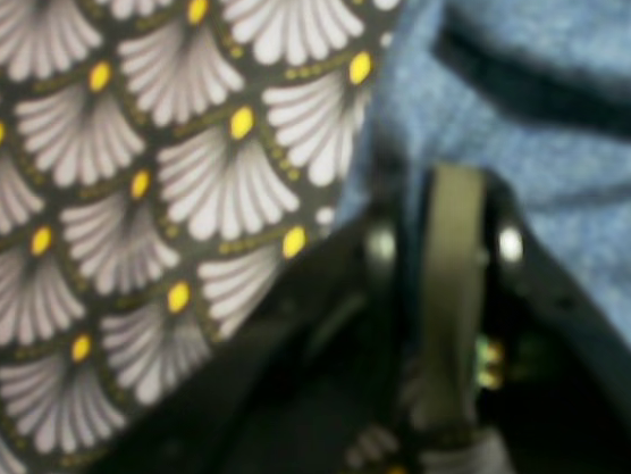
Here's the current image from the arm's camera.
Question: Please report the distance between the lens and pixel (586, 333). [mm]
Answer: 74 millimeters.

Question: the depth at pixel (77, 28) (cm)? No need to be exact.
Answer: 15 centimeters.

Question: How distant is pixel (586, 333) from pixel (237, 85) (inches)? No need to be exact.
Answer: 4 inches.

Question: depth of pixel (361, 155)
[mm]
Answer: 126 millimeters.

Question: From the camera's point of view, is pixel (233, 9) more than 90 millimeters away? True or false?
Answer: True.

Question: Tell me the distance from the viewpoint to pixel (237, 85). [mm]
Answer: 140 millimeters.

